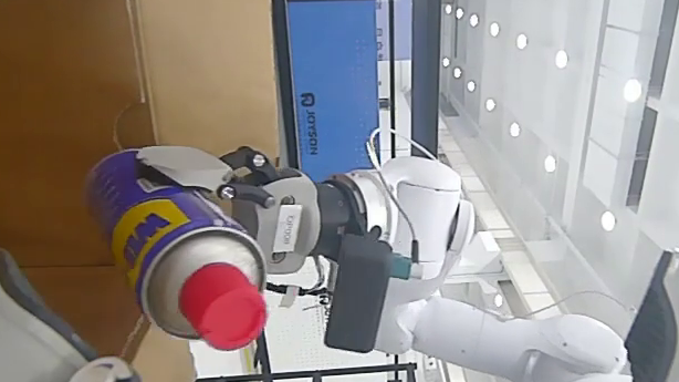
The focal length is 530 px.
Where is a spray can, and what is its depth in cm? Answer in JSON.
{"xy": [191, 267], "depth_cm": 25.0}
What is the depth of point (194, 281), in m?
0.25
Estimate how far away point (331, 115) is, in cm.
321.8
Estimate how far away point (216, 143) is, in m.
0.43
